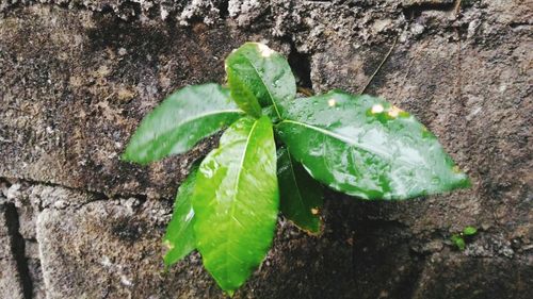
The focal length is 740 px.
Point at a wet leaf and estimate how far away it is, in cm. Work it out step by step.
Pixel: (367, 148)
Edges: (284, 118), (467, 182)
Apparent span = sqrt((467 - 284)^2 + (182 - 118)^2) = 194 px
Real span: about 11.5 cm
Distance from the camera = focal length * real span / apparent span = 740 * 11.5 / 194 = 43.9 cm
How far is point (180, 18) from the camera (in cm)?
52.2
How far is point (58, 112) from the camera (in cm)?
55.7
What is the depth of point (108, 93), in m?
0.546
